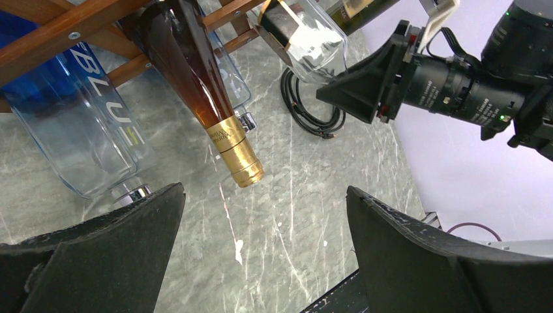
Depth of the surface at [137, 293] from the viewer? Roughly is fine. 0.10 m
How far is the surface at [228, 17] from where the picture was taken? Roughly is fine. 0.28 m
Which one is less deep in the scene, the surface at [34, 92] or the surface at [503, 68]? the surface at [34, 92]
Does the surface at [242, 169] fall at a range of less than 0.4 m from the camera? yep
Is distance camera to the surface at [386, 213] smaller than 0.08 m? nope
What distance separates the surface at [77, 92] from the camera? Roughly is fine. 0.22 m
